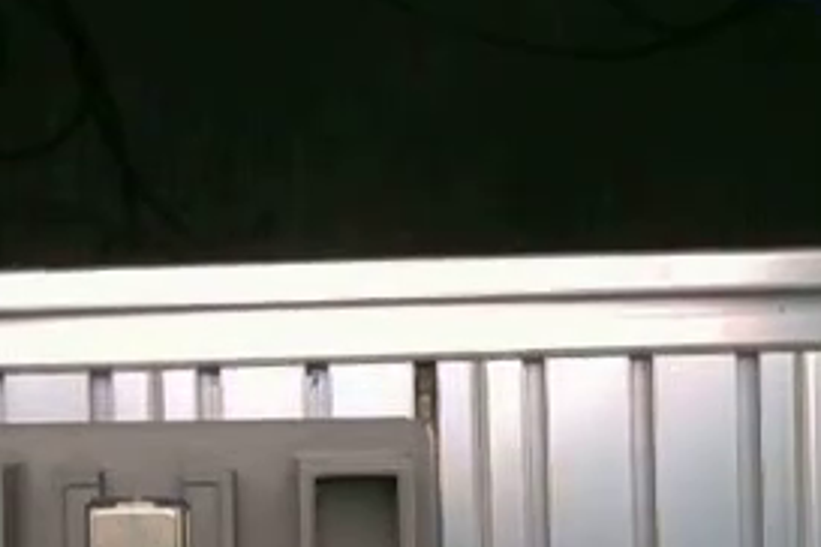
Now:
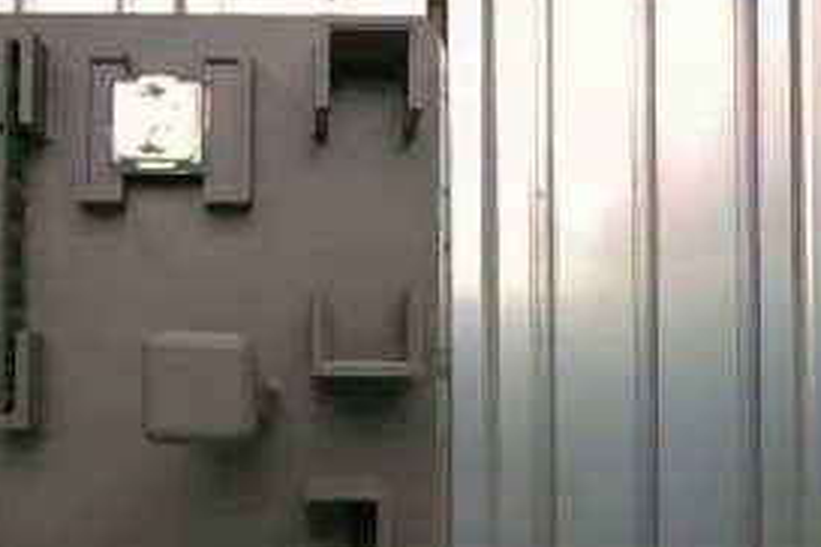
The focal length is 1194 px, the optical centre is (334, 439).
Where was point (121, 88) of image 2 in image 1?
[97, 515]
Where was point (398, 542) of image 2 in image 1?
out of view
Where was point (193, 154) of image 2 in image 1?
out of view
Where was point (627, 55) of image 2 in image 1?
[625, 445]
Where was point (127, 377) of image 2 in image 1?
out of view
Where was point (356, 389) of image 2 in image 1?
out of view
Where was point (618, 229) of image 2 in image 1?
out of view
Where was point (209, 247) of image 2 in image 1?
out of view
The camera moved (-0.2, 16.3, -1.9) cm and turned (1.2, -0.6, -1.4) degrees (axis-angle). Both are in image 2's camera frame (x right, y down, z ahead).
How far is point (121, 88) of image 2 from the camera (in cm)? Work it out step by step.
Match in image 1: (97, 515)
Lens distortion: small
With the camera's turn undone = (97, 515) rotated by (-1.2, 0.6, 1.4) degrees = (108, 534)
Disparity in y = 534 - 88 = 446 px
Pixels from centre = 534 - 439 = 95 px
Depth = (focal length * move down - pixels from centre * move ahead) / disparity = (1194 * 16.3 - 95 * (-1.9)) / 446 = (19462.2 - (-180.5)) / 446 = 19642.7 / 446 = 44.0 cm
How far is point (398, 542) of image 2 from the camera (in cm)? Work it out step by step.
Match in image 1: out of view, so can't triangulate
Estimated depth ≈ 45.1 cm
